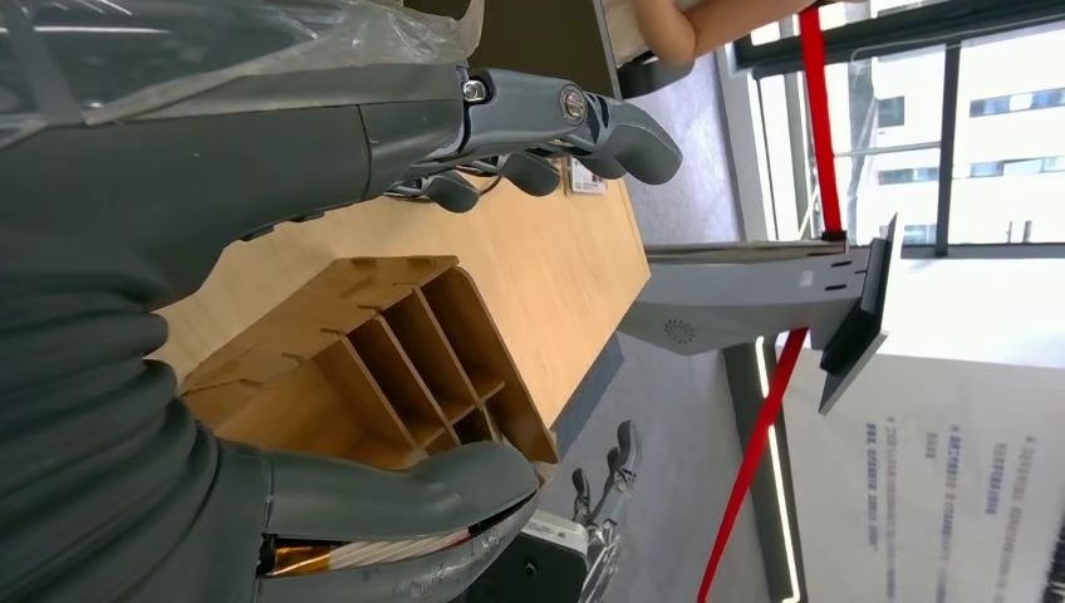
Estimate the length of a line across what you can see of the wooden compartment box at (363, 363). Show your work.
True span ≈ 17.9 cm
Edge pixels: (195, 370), (510, 358)
Apparent span = √((510 - 195)² + (370 - 358)²) = 315 px
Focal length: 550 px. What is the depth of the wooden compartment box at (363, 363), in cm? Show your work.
Distance = focal length · true span / apparent span = 550 · 17.9 / 315 = 31.3 cm
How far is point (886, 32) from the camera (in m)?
2.414
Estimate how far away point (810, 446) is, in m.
2.754
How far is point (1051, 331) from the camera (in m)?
2.213
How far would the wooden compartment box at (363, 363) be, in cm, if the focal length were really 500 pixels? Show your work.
Distance = focal length · true span / apparent span = 500 · 17.9 / 315 = 28.4 cm
